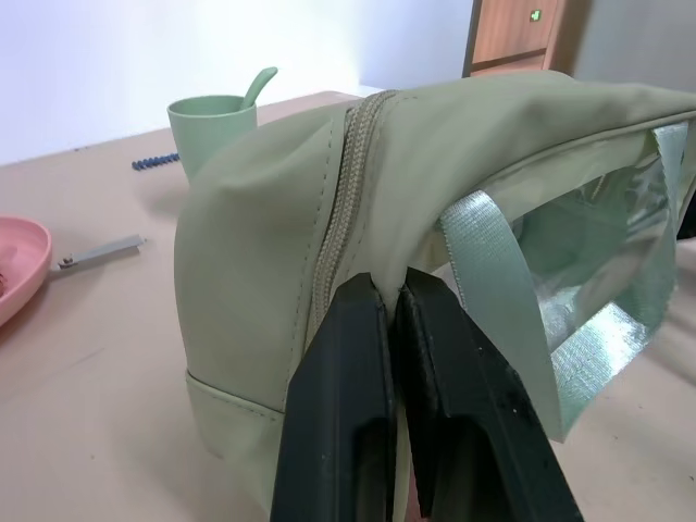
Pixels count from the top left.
### Is the surface at (72, 143) nearer to the point the photo was taken from than the spot seen at (98, 252)?
No

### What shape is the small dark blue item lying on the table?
It is a long, thin spiral, like a coil.

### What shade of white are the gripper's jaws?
Black

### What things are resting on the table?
A bag, a cup, a pink dish, a silver tool and a blue item

